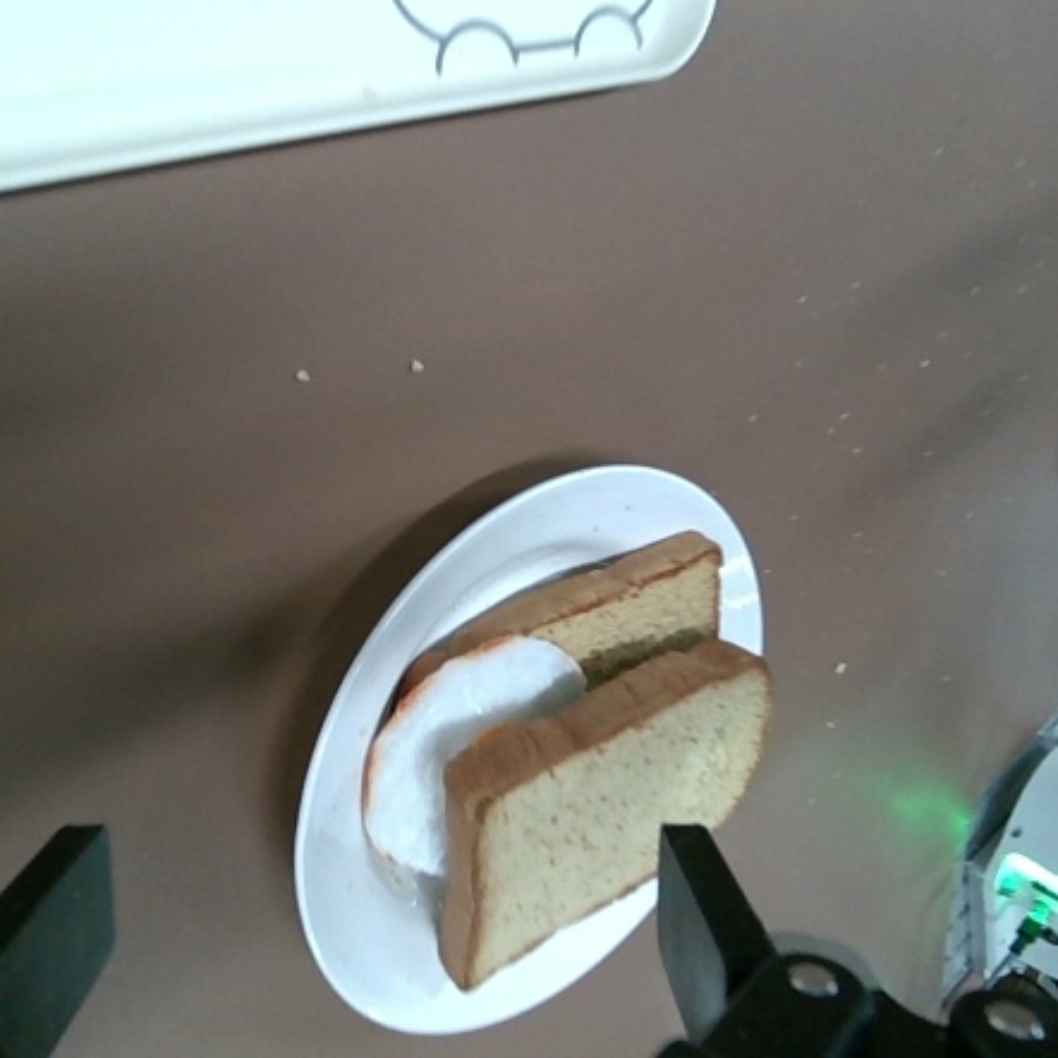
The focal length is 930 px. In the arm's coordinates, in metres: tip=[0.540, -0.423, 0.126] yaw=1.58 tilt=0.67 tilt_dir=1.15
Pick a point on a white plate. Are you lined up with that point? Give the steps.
White plate: pixel (372, 937)
Where the gripper would land if it went straight down: (145, 594)
Gap right in the picture ≈ 0.053 m
Gap up in the picture ≈ -0.137 m
Picture right, in the arm's axes = (cos(yaw), sin(yaw)) = (cos(1.58), sin(1.58)) = (-0.009, 1.000)
Picture up, in the arm's axes = (-sin(yaw), cos(yaw)) = (-1.000, -0.009)
Move = gap right * picture right + gap up * picture up = 0.053 * (-0.009, 1.000) + (-0.137) * (-1.000, -0.009) = (0.137, 0.054) m
Target = tip + move = (0.540, -0.423) + (0.137, 0.054) = (0.677, -0.369) m
Length of the move = sqrt(0.137^2 + 0.054^2) = 0.147 m
Lined up (within 0.02 m)? 0.147 >= 0.02, so no
